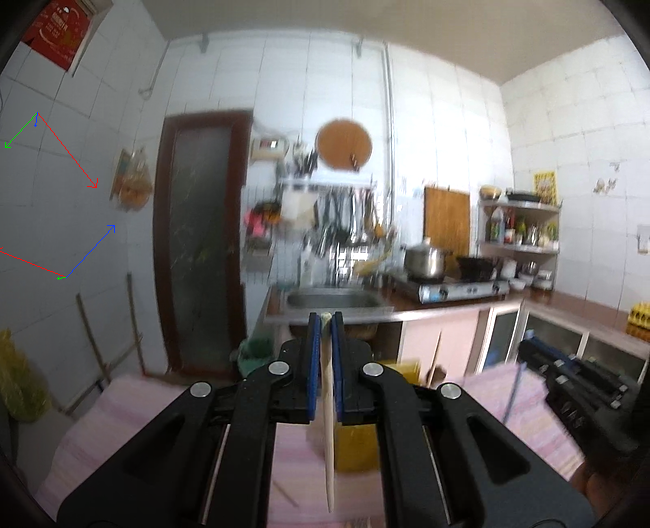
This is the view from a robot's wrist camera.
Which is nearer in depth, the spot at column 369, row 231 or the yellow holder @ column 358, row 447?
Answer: The yellow holder @ column 358, row 447
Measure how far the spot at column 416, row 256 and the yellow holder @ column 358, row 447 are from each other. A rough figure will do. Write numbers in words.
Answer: One hundred fourteen centimetres
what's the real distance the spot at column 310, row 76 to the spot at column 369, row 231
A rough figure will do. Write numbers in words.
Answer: One hundred sixteen centimetres
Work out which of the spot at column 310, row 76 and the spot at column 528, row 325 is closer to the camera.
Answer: The spot at column 528, row 325
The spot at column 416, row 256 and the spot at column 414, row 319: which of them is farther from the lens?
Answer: The spot at column 416, row 256
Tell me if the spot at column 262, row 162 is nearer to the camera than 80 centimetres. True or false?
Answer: False
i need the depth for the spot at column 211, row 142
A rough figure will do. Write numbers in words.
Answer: One hundred thirty-nine centimetres
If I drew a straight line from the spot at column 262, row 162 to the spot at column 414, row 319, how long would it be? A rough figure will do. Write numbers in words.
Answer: One hundred twenty-four centimetres
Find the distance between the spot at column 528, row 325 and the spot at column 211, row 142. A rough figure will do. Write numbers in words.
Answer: Two hundred thirty-five centimetres
